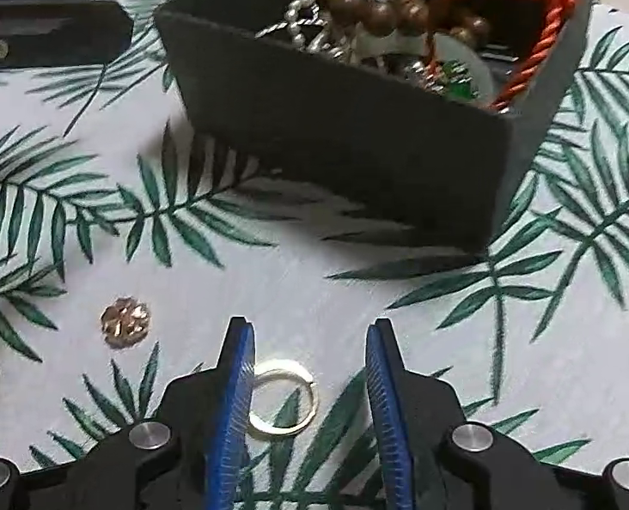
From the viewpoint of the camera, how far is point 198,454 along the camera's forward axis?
0.081 m

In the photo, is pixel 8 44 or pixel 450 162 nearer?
pixel 8 44

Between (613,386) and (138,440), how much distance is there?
12.2 centimetres

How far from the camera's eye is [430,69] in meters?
0.175

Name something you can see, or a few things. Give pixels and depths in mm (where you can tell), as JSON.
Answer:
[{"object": "red cord", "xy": [546, 31]}, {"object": "gold ring", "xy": [283, 400]}, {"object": "black open box", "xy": [365, 134], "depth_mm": 146}]

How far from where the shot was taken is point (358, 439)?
131 millimetres

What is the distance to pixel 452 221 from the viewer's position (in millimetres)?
152

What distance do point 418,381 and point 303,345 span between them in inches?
2.14

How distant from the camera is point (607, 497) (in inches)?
2.61

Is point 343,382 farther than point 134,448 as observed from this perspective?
Yes

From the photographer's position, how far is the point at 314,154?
169mm

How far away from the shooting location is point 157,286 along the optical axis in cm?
16.5

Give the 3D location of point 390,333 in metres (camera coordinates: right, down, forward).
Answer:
(0.017, 0.018, 0.117)

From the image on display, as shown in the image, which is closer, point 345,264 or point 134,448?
point 134,448

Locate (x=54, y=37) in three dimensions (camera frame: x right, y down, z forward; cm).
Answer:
(-6.5, -5.3, 11.2)

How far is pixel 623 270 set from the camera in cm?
14.9

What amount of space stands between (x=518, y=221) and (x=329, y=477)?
0.100m

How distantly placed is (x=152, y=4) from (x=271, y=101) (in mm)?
184
